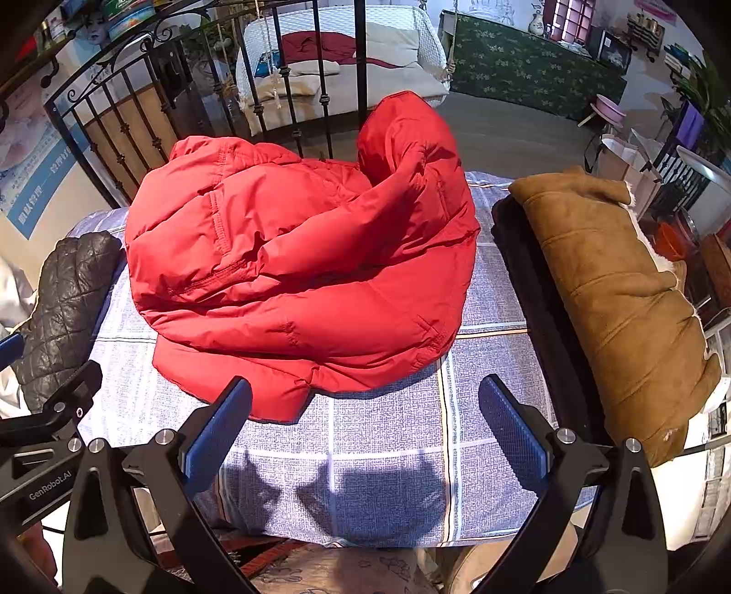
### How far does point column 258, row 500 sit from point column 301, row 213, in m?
Roughly 0.361 meters.

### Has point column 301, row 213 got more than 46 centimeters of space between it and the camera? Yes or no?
No.

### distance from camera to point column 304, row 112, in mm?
Roughly 1133 millimeters.

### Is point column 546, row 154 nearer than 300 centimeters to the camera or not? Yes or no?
Yes.

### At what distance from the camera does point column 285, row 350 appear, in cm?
Roughly 29.6 centimeters.

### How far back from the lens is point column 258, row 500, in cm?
Roughly 27.5 centimeters.

